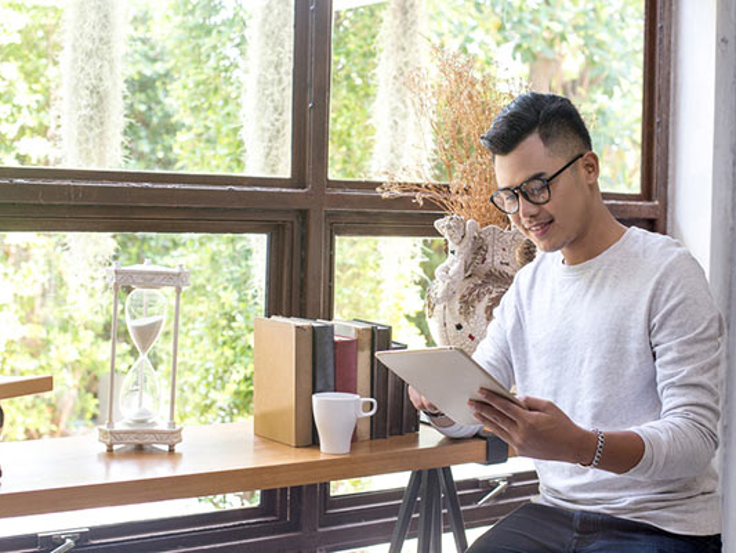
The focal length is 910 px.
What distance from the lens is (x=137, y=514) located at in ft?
7.38

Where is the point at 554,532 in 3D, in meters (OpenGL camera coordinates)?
(0.37, -0.51, -1.81)

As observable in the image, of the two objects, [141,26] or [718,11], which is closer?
[141,26]

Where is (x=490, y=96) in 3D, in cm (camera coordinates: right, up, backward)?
(33, 49, -246)

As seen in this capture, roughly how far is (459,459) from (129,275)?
830 mm

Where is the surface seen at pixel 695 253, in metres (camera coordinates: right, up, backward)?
(1.03, 0.07, -2.85)

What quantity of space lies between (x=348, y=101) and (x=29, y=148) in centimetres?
85

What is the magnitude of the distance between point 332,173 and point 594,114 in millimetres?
950

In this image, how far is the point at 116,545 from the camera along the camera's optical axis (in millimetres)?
2191

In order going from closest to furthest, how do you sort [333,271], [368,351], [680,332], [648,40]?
1. [680,332]
2. [368,351]
3. [333,271]
4. [648,40]

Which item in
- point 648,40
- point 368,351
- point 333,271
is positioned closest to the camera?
point 368,351

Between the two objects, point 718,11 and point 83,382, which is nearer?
point 83,382

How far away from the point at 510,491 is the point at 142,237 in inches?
52.9

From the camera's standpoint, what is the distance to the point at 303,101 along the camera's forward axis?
7.92 feet

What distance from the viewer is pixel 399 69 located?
8.50 feet

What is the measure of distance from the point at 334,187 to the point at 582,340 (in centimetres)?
90

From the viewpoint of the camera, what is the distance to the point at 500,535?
186 centimetres

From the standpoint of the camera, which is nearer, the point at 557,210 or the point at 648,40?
the point at 557,210

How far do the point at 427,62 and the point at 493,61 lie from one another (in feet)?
0.80

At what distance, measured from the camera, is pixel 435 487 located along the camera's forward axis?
209 cm

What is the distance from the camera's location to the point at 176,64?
2.31 m

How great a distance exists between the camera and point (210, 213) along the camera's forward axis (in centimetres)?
231

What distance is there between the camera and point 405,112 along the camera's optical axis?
259 cm
